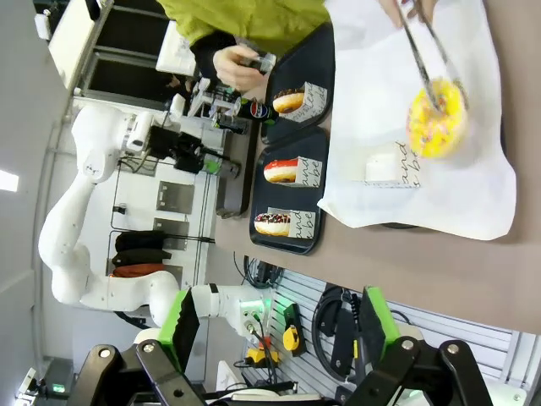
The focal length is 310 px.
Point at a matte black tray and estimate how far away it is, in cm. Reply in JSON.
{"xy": [308, 143], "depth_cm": 62.6}
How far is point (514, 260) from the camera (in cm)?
23.8
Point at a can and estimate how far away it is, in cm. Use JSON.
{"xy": [222, 122], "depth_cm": 99.4}
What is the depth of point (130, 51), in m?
3.941
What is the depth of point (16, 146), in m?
2.403
